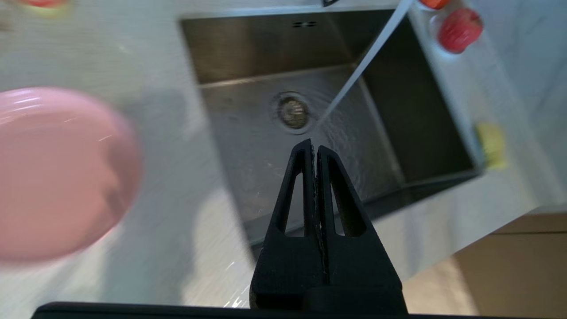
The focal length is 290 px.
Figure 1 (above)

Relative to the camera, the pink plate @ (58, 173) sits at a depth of 328 mm.
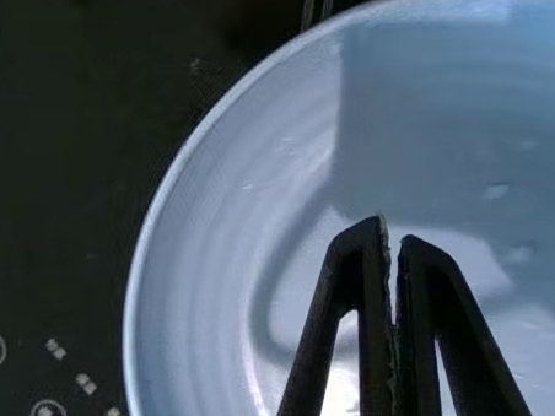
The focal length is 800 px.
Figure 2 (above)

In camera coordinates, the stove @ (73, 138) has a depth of 258 mm.
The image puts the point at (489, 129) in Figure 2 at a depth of 226 mm.
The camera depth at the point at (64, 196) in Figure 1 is 324 mm.
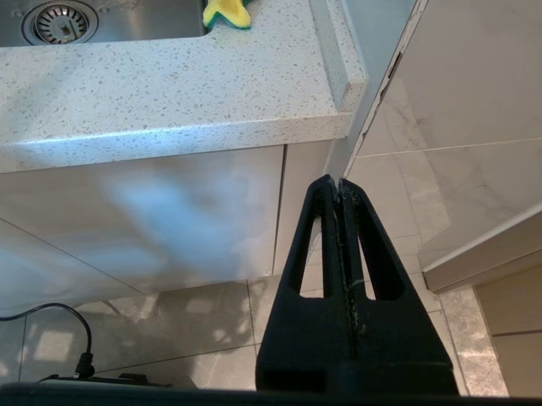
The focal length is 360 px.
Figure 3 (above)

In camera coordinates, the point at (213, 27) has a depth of 346 mm.
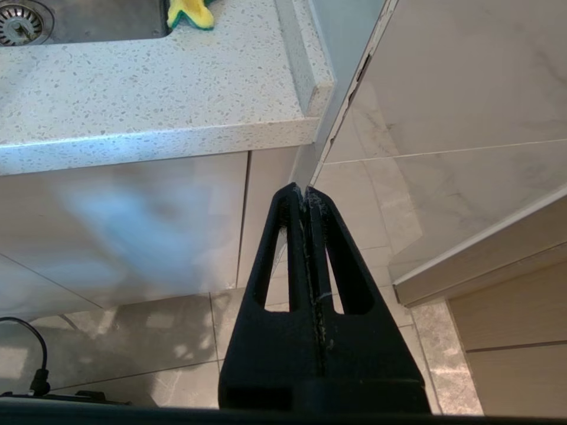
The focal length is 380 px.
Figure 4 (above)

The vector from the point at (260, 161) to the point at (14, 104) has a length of 223 mm.
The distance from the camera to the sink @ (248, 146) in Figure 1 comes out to 638 mm.
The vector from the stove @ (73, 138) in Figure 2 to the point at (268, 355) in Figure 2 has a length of 92 mm.
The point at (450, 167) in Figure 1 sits 630 mm from the camera.
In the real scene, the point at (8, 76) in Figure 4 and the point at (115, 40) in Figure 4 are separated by 91 mm, point to point.
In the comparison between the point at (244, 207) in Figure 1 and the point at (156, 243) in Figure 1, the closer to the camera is the point at (156, 243) in Figure 1.
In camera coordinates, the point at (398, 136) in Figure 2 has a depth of 230 mm.
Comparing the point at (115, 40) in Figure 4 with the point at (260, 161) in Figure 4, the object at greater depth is the point at (260, 161) in Figure 4.
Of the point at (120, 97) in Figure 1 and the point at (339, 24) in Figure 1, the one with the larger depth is the point at (339, 24) in Figure 1.
